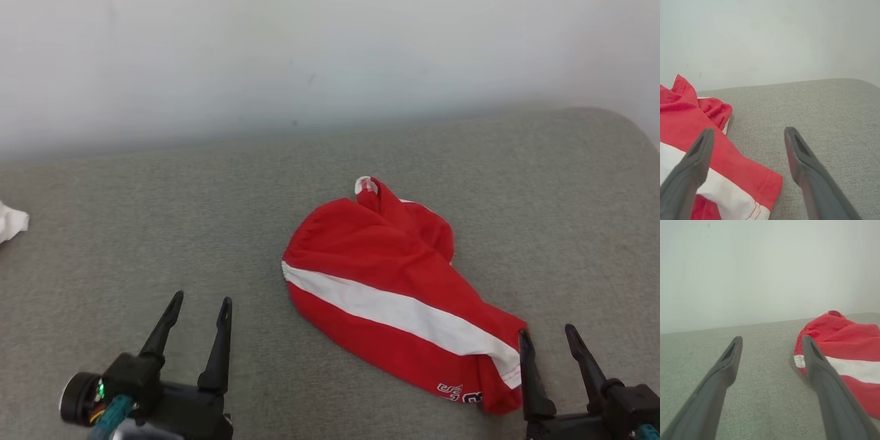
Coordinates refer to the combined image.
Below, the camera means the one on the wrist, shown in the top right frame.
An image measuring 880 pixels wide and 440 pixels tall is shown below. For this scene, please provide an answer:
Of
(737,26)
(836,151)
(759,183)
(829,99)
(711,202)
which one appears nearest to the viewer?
(711,202)

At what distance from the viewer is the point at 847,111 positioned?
1.077ft

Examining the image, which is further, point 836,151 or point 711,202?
point 836,151

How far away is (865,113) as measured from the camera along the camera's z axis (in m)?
0.33

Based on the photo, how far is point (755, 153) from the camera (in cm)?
22.9

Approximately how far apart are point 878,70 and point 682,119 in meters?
0.69

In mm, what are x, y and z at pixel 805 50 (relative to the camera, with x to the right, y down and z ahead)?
(115, -192, 604)

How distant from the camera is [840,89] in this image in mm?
427

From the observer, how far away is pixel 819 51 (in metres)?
0.61

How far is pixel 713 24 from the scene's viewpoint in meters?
0.53

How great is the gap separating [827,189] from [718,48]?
57.4cm

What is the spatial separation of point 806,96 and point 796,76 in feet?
0.88

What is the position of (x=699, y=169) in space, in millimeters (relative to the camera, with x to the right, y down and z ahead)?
(-33, 28, 79)

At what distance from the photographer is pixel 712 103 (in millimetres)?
290

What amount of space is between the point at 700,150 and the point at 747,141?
164 millimetres

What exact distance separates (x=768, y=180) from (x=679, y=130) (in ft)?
0.41

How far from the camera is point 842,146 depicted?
245 mm

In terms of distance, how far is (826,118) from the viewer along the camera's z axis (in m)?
0.30

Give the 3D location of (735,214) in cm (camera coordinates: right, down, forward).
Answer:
(-2.9, 9.0, 14.1)

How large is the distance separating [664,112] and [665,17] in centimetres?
42.1

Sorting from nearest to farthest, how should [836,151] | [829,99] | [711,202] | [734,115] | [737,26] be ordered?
1. [711,202]
2. [836,151]
3. [734,115]
4. [829,99]
5. [737,26]

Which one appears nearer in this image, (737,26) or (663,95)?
(663,95)

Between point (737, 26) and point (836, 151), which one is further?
point (737, 26)
